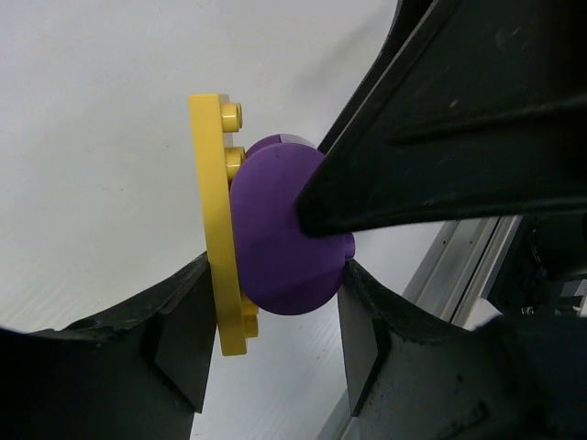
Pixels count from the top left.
### Say the depth of pixel (46, 232). Use cm. Just the number.
24.9

### How distant is the yellow plate lego @ (220, 229) from the purple round-sided lego @ (284, 242) (cm)? Just the number.
2.2

### What depth would a depth sensor at the camera report for the purple round-sided lego @ (284, 242) (cm)? Just the number.
12.3

### Checking: how far is pixel (519, 123) from pixel (46, 232) (cm)? Just the number.
28.1

